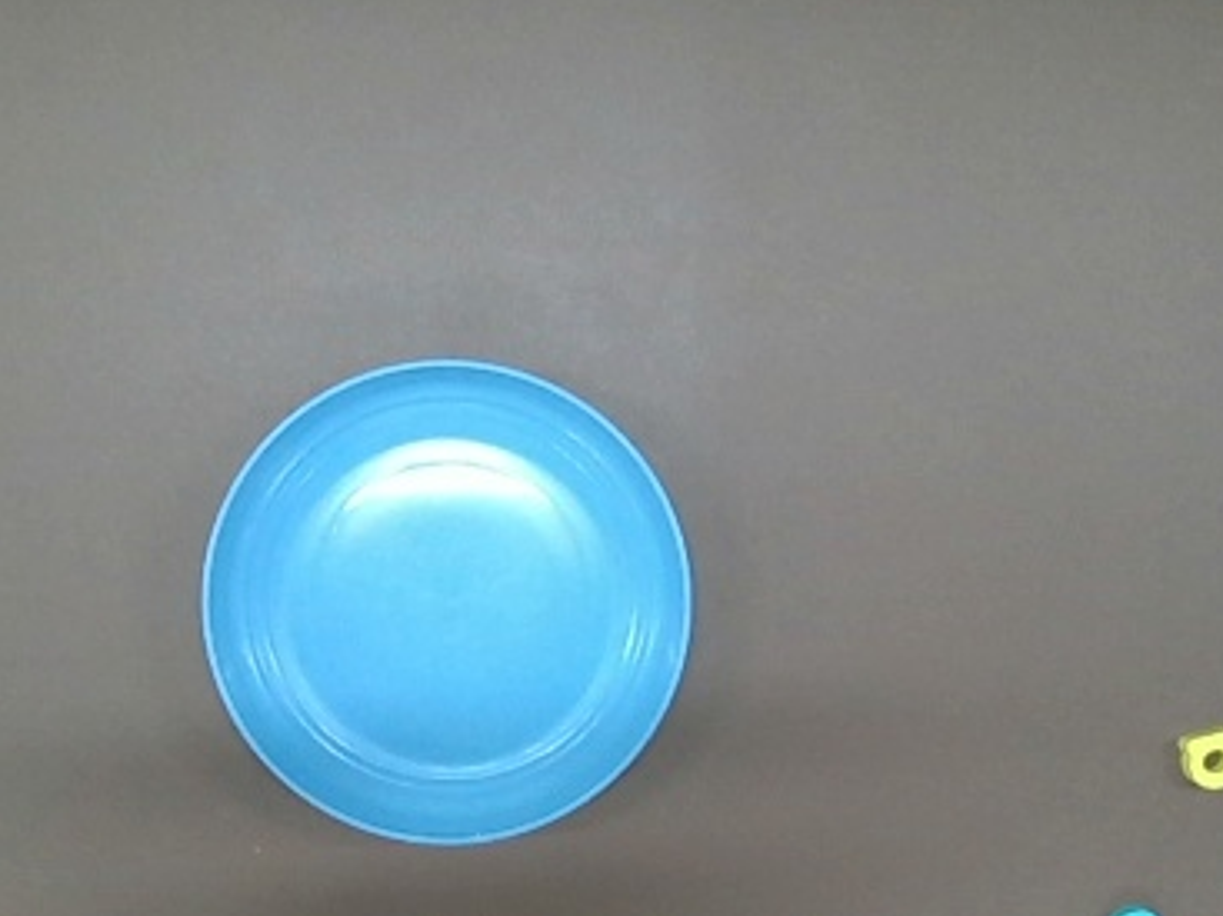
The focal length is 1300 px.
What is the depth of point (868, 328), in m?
0.54
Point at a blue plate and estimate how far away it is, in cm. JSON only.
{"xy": [444, 561], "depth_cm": 54.1}
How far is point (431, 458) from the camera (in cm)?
53.5
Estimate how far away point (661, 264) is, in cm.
53.8
